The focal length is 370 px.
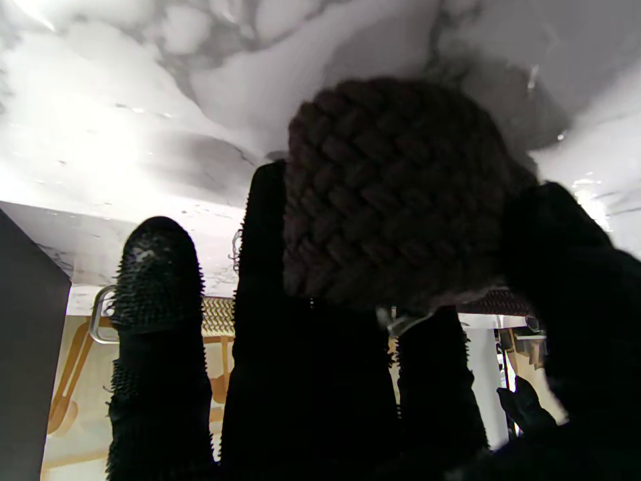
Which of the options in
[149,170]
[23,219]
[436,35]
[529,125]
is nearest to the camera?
[436,35]

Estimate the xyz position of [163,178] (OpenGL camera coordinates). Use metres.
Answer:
(-0.049, 0.019, -0.118)

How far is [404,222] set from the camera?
0.072m

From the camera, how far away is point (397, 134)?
0.073 metres

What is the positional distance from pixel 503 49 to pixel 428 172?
0.027 metres

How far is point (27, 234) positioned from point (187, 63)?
0.466ft

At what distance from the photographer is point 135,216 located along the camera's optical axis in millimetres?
148

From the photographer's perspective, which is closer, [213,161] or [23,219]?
[213,161]

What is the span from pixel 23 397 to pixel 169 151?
0.529ft

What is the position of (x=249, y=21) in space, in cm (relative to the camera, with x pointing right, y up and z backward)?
(-1.2, 3.7, -6.4)

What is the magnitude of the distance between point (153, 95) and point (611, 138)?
0.118 meters

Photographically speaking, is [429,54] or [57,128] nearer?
[429,54]

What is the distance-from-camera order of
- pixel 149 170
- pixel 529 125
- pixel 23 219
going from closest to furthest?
1. pixel 529 125
2. pixel 149 170
3. pixel 23 219

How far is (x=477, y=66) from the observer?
0.072 metres

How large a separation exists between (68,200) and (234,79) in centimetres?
9.2

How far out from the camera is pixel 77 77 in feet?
0.252

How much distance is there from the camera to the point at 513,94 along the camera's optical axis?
0.080 meters

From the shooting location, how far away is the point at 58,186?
0.123 meters

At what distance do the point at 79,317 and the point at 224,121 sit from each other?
0.592 meters

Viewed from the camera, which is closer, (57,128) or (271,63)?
(271,63)

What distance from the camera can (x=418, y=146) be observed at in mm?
72

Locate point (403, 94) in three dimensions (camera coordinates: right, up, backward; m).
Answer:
(0.017, 0.030, -0.074)

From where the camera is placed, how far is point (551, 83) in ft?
0.250
